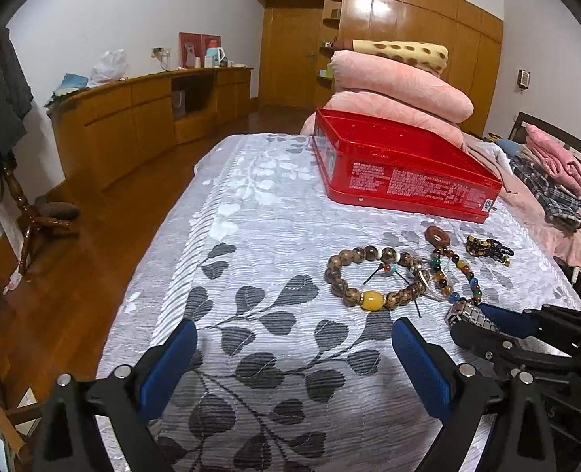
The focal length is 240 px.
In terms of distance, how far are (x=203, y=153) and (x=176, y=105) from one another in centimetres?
48.5

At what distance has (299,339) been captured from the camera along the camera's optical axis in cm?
13.0

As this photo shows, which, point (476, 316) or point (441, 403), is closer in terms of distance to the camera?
point (441, 403)

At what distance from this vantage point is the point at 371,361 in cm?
12.1

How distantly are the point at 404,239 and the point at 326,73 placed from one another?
367.5cm

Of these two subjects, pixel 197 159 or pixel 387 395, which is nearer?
pixel 387 395

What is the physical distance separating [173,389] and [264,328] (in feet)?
0.23

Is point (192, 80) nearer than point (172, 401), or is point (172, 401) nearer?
point (172, 401)

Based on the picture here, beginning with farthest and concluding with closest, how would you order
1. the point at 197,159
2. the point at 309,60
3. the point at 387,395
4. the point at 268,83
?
1. the point at 268,83
2. the point at 309,60
3. the point at 197,159
4. the point at 387,395

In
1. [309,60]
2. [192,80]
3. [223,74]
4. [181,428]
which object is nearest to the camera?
[181,428]

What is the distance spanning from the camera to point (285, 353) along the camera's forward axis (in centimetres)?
12.2

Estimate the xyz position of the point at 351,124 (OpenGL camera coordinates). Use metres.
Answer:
(0.109, 0.206, -0.403)

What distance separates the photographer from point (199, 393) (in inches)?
3.82

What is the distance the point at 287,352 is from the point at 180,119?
1986 mm

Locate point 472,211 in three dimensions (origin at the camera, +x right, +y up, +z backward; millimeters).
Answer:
(241, 37, -256)

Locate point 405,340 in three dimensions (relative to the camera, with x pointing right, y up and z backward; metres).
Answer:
(0.051, -0.046, -0.092)

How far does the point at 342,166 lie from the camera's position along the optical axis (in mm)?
231

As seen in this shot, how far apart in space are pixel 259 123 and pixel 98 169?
69.18 inches

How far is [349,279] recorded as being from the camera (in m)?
0.17

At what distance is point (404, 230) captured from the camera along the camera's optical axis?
0.23 meters

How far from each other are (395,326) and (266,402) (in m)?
0.07

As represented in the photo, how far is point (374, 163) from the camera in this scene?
0.23 metres

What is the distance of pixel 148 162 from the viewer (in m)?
1.44
